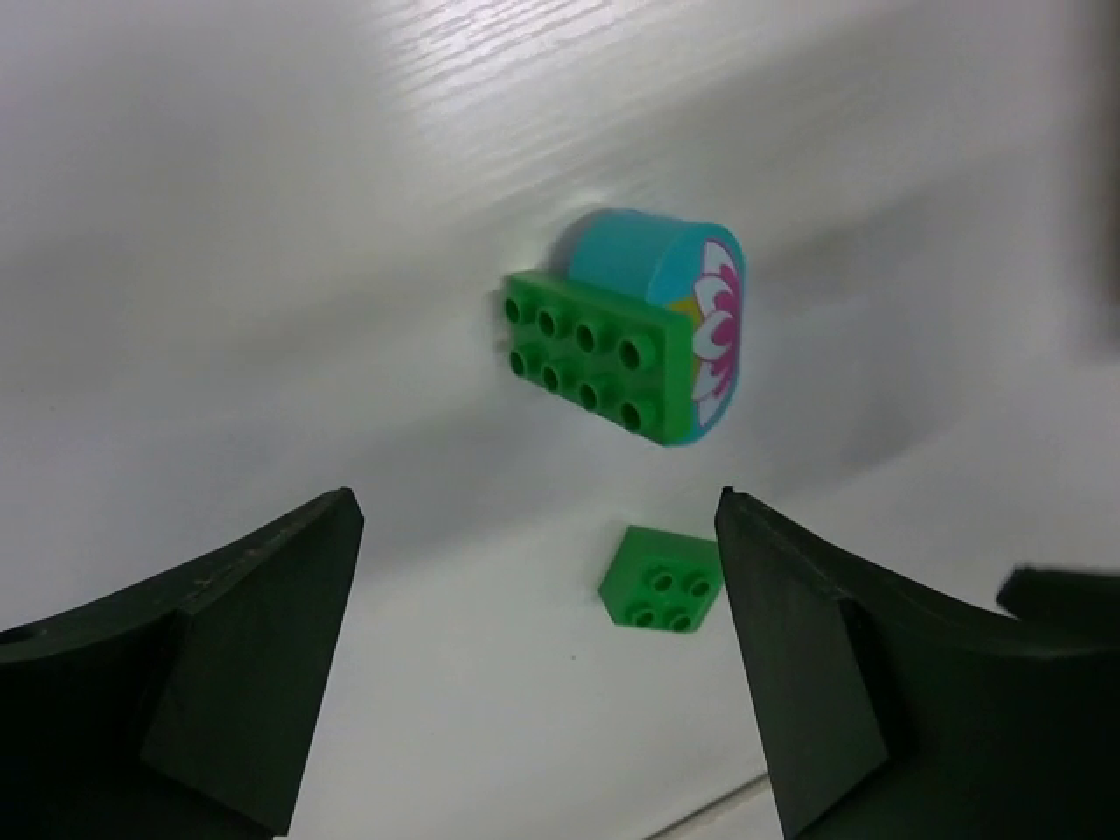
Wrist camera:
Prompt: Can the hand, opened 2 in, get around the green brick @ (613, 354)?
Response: yes

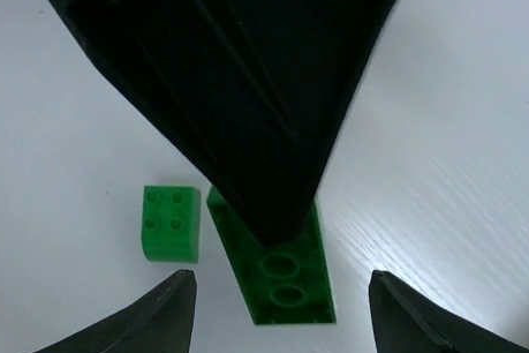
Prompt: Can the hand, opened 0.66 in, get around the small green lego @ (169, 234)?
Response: no

